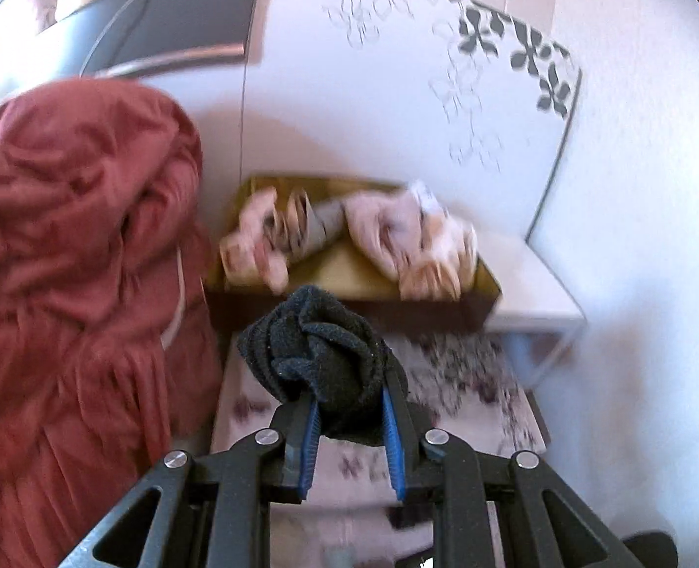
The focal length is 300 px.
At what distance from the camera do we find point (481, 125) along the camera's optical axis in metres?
0.41

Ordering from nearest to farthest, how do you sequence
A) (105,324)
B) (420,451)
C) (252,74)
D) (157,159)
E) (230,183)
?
1. (420,451)
2. (105,324)
3. (157,159)
4. (252,74)
5. (230,183)

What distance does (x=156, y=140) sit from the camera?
26.8 cm

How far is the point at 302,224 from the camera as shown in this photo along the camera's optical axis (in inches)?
12.38

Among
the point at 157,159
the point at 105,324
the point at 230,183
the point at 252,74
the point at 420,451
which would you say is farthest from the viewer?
the point at 230,183

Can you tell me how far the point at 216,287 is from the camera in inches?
8.48

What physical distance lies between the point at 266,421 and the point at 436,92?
19.93 inches

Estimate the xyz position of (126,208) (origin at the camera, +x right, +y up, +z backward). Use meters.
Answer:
(-0.229, 0.080, -0.245)

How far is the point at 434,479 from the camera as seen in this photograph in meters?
0.06

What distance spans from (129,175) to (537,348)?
2.059ft

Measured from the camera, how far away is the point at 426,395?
419 mm

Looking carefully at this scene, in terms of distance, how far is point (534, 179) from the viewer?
46.4cm

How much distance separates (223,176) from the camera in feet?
1.42

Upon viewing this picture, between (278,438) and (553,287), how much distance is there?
0.48 m

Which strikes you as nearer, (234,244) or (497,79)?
(234,244)

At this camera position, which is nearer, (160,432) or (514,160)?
(160,432)

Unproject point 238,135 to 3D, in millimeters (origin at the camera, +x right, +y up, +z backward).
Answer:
(-166, 224, -396)

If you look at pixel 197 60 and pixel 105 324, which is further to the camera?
pixel 197 60

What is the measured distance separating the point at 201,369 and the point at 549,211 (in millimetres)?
652

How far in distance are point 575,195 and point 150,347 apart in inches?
25.57

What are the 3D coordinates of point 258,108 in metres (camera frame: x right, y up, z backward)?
(-0.131, 0.255, -0.375)

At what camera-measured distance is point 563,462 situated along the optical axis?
35.3 centimetres

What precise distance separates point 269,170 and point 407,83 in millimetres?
247
